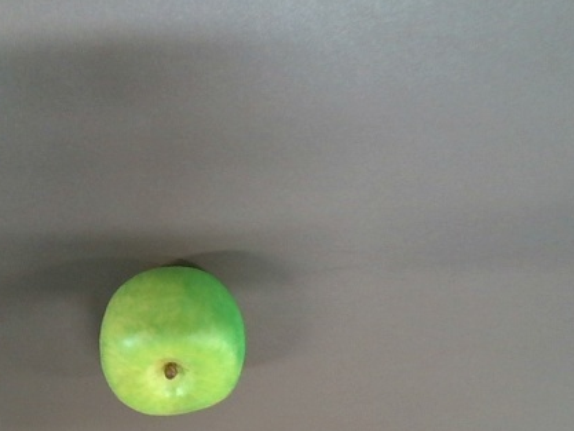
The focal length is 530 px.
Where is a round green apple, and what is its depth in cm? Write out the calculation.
Pixel: (174, 331)
Edge pixels: (172, 266), (172, 413)
Size in the image = 413 - 266 = 147 px
Real size ~ 7.9 cm
Distance = focal length * real size / size in the image = 530 * 7.9 / 147 = 28.5 cm
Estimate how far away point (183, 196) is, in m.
0.302
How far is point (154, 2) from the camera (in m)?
0.261
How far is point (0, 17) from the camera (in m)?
0.262
